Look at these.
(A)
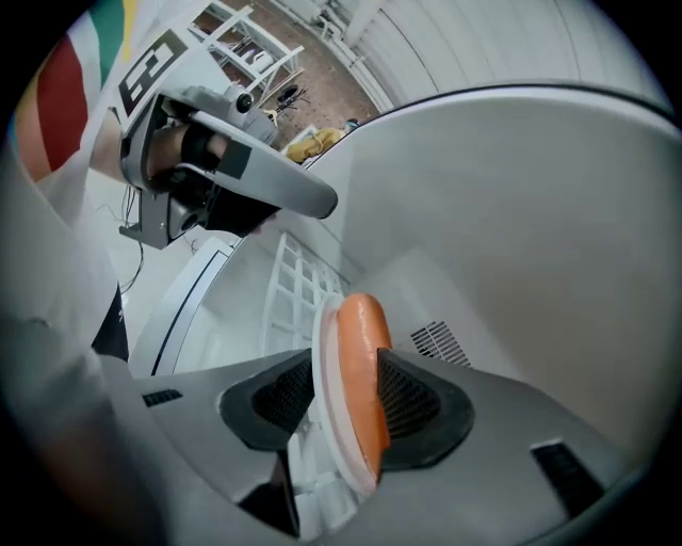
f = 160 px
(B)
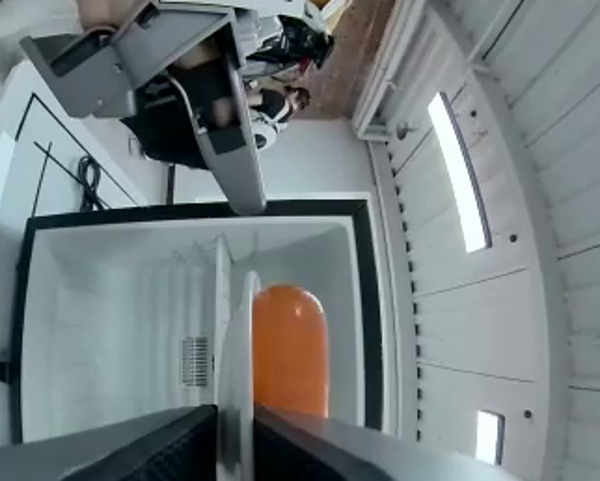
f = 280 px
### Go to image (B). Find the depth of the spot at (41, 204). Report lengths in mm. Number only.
332

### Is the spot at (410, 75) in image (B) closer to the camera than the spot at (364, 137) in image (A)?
No

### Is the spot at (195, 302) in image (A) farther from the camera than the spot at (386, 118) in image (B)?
No

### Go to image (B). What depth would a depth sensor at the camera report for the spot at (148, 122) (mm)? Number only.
187

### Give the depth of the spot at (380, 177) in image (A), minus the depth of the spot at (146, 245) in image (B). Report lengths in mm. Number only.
-161

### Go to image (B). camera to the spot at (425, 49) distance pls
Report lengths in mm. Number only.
2648

